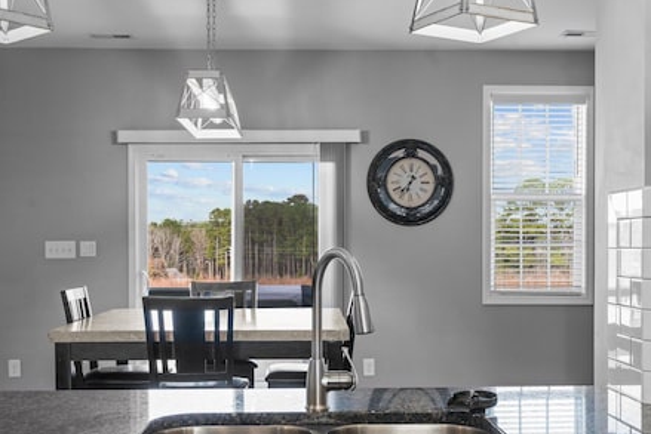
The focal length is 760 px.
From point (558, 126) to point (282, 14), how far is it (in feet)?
7.27

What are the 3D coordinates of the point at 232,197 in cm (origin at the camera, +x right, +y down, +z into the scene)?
(-68, -14, 549)

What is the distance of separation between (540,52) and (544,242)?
1363 millimetres

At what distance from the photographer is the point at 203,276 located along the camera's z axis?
5476 millimetres

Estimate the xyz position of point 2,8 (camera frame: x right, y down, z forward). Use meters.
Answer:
(-0.70, -0.45, 1.64)

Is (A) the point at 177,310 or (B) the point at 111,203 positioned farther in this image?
(B) the point at 111,203

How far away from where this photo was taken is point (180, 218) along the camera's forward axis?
5483mm

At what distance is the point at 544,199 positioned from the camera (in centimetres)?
551

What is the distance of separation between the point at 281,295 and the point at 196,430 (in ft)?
12.4

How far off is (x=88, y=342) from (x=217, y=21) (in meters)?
2.30

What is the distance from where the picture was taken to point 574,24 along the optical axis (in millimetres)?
4826

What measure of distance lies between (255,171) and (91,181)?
3.83 feet

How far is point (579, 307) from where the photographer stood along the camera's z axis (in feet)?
17.9

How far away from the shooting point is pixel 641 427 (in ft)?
5.16

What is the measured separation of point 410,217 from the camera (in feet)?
17.8

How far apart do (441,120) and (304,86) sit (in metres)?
1.01

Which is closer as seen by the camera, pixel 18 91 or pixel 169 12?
pixel 169 12

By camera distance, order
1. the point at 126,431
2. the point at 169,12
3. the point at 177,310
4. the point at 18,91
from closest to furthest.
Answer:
the point at 126,431, the point at 177,310, the point at 169,12, the point at 18,91

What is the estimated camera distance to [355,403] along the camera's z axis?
180 cm

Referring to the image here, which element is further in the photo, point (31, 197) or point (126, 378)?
point (31, 197)

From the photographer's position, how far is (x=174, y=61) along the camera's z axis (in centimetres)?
545

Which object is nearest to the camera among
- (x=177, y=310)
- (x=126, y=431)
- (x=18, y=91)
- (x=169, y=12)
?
(x=126, y=431)

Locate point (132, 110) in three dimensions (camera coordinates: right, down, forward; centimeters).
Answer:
(-137, -76, 543)
